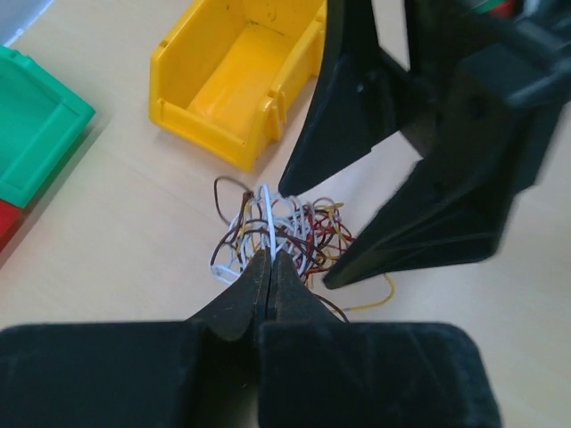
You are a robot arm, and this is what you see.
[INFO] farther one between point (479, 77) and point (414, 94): point (414, 94)
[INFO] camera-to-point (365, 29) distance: 149 mm
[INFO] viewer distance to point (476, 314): 313 mm
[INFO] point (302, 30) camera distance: 368 mm
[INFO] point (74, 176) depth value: 363 mm
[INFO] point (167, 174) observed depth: 360 mm
